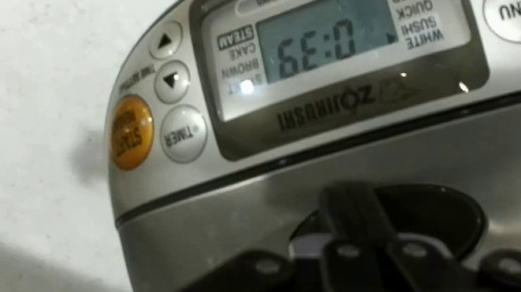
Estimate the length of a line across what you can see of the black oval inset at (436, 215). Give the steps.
True size ≈ 3.2 cm
Opposite edges: (378, 187), (480, 236)
Apparent size = √((480 - 378)² + (236 - 187)²) = 113 px
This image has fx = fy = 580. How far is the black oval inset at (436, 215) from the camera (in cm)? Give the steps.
Distance = focal length × true size / apparent size = 580 × 3.2 / 113 = 16.4 cm
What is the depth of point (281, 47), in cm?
18.5
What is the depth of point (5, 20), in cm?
37.5
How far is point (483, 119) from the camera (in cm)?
16.3
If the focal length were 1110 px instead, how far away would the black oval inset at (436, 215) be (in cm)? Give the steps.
Distance = focal length × true size / apparent size = 1110 × 3.2 / 113 = 31.4 cm
